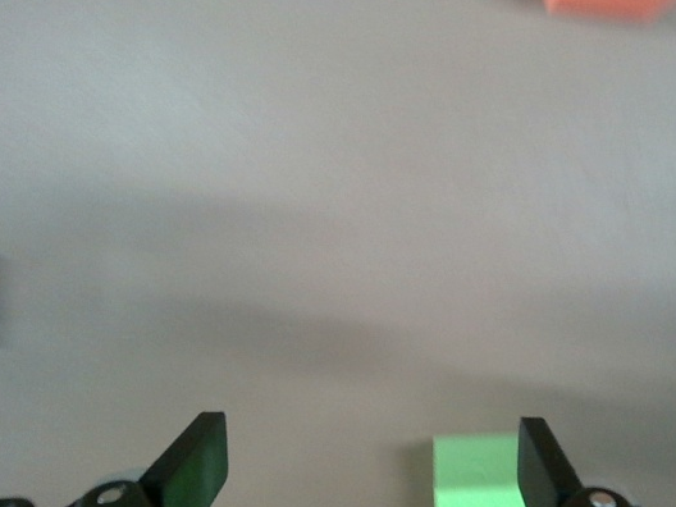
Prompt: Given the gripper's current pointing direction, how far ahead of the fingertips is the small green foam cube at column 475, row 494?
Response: About 12.7 centimetres.

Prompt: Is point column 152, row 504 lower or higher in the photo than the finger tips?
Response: Point column 152, row 504 is lower in the photo.

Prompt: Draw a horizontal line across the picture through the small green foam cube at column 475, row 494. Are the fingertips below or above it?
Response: In the picture, the fingertips are above the small green foam cube at column 475, row 494.

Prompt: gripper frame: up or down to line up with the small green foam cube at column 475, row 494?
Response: Shift down.

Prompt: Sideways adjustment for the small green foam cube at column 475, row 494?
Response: Approximately 5.3 centimetres to the right.

